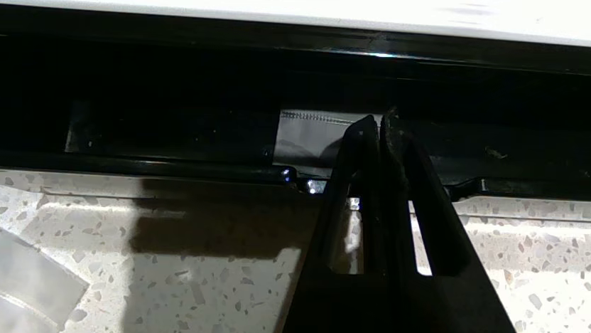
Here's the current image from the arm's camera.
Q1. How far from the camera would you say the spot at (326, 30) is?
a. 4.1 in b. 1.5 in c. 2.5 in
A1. a

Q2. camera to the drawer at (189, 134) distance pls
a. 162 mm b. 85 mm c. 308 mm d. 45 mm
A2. a

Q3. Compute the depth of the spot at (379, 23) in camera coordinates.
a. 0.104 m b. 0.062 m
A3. a

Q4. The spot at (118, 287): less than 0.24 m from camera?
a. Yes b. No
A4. a

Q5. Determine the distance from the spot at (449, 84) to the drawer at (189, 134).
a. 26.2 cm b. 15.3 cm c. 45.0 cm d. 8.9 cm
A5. d

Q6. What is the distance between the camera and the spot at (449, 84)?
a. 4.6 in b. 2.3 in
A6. a

